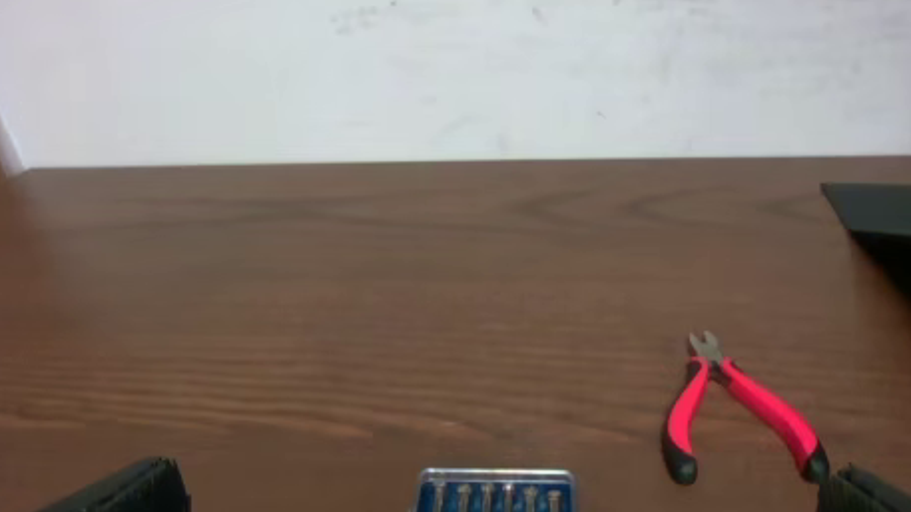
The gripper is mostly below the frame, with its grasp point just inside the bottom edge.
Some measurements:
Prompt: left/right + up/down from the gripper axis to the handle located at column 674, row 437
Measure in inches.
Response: The gripper should go 3.1 inches right and 5.2 inches down.

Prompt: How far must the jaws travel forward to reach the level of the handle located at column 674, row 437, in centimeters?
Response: Around 16.7 centimeters to go.

